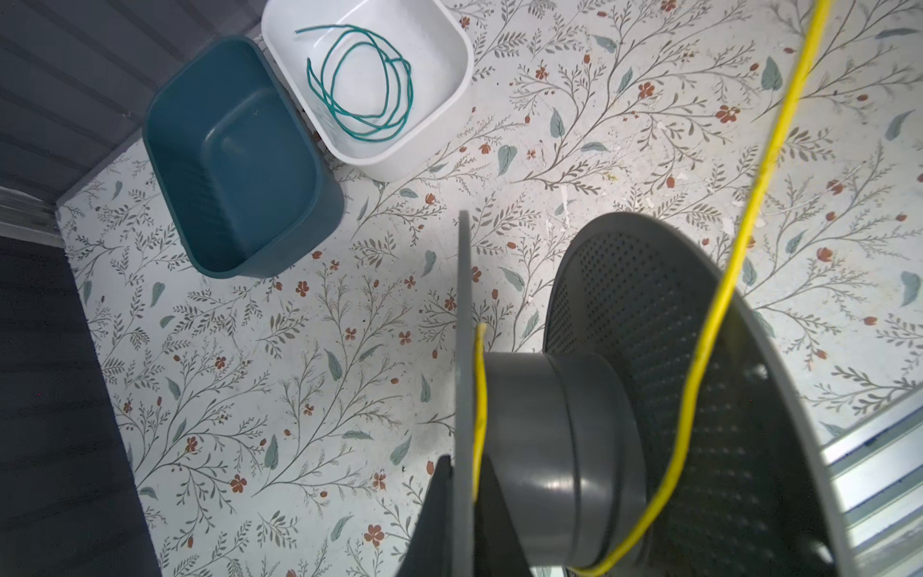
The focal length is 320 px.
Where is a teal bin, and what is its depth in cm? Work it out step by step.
Pixel: (251, 189)
Edges: (177, 74), (289, 265)
Span in the image = √((289 − 177)² + (265 − 74)²) = 221 px
Actual span ≈ 25.0 cm
Distance from the camera = focal length × actual span / span in the image = 320 × 25.0 / 221 = 36.2 cm
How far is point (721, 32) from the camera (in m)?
0.32
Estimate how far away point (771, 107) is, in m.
0.30
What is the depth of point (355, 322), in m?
0.35
